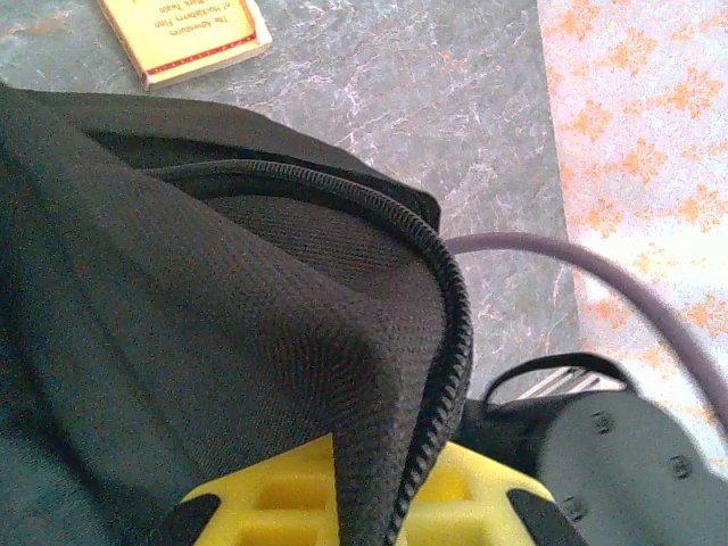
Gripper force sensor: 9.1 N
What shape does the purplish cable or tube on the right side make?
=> It bends in a smooth arc.
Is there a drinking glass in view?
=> No, there is no drinking glass in view.
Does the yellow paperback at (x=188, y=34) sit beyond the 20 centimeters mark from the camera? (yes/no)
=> yes
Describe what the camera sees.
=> A piece of black fabric with a zipper fills much of the view, in front of yellow gripper parts at the bottom. Behind it is a grey, marbled-looking surface with a book on it, next to an area with an orange floral pattern. A rounded black device and a curved cable or tube are on the right.
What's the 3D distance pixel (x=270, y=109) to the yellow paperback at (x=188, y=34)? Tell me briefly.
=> The direct distance between pixel (x=270, y=109) and the yellow paperback at (x=188, y=34) works out to 8.5 centimeters.
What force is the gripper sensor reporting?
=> 9.1 N
